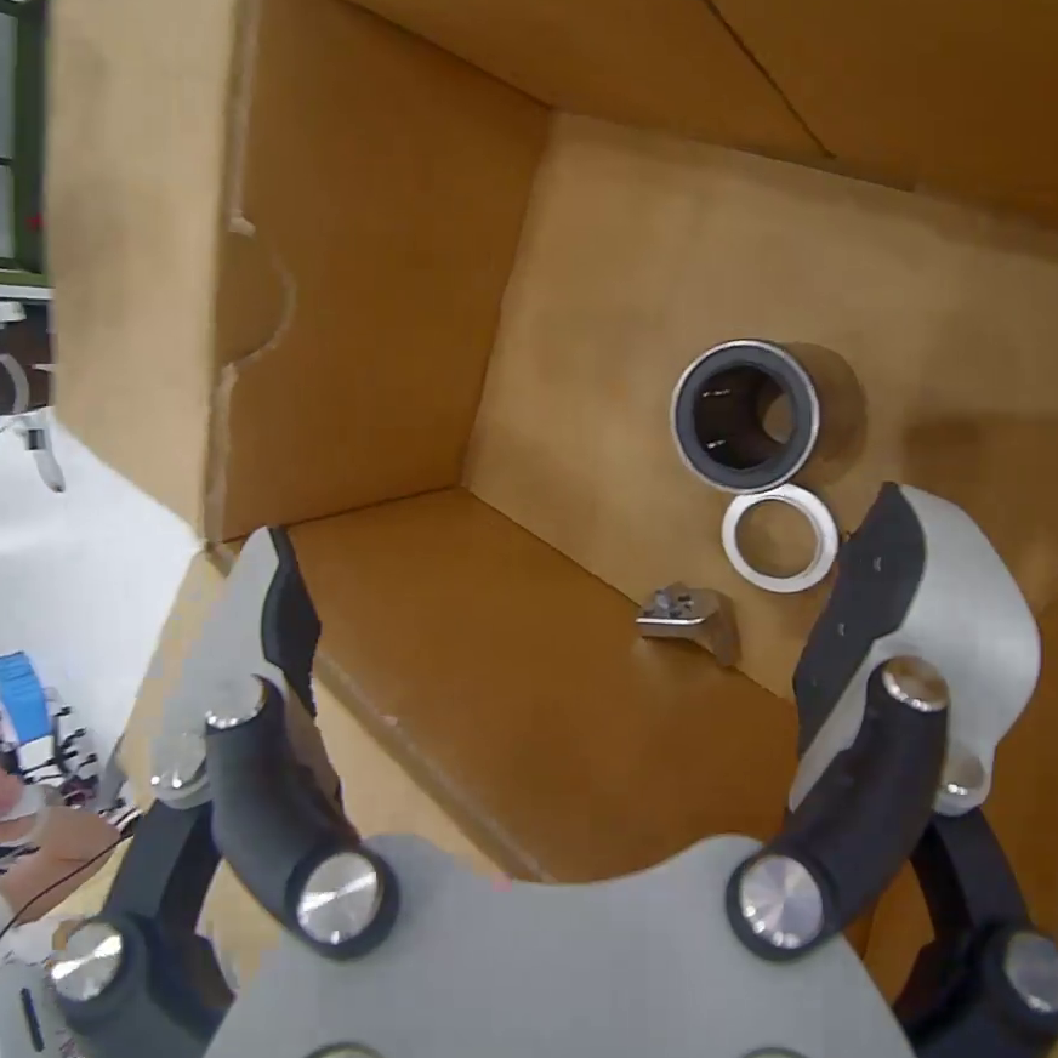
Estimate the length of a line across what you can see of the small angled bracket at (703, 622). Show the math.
Physical size ≈ 4.8 cm
Endpoints: (645, 601), (738, 635)
Size in the image = sqrt((738 - 645)^2 + (635 - 601)^2) = 99 px
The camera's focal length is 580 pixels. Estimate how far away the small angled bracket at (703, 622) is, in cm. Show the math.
Distance = focal length * physical size / size in the image = 580 * 4.8 / 99 = 28.1 cm
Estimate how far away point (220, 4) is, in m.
0.175
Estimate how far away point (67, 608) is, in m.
3.062
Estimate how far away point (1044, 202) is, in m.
0.167
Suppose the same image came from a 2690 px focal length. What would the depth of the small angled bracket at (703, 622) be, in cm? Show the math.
Distance = focal length * physical size / size in the image = 2690 * 4.8 / 99 = 130.4 cm
